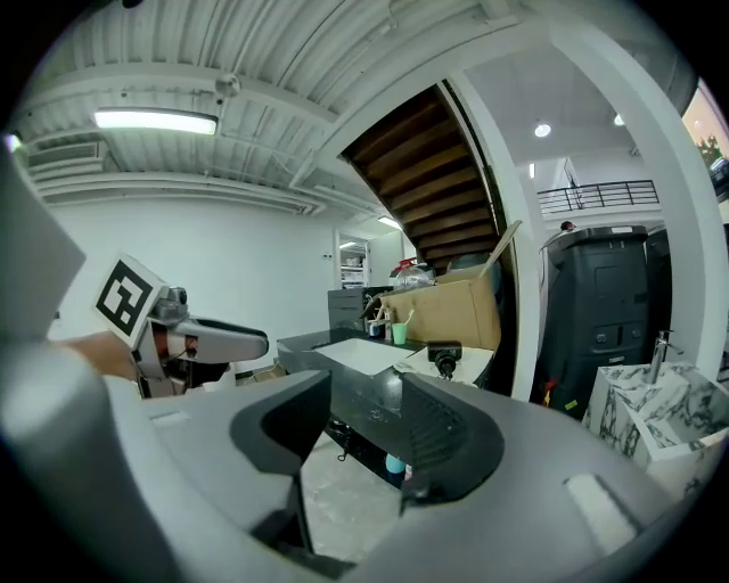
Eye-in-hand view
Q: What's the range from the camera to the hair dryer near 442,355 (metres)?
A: 0.468 metres
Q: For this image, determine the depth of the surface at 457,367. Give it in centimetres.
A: 47.3 centimetres
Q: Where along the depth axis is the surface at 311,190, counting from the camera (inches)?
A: 84.3 inches
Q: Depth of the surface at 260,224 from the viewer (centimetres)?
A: 226.3 centimetres
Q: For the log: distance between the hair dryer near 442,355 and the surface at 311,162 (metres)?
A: 2.160 metres
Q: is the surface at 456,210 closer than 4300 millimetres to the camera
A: yes
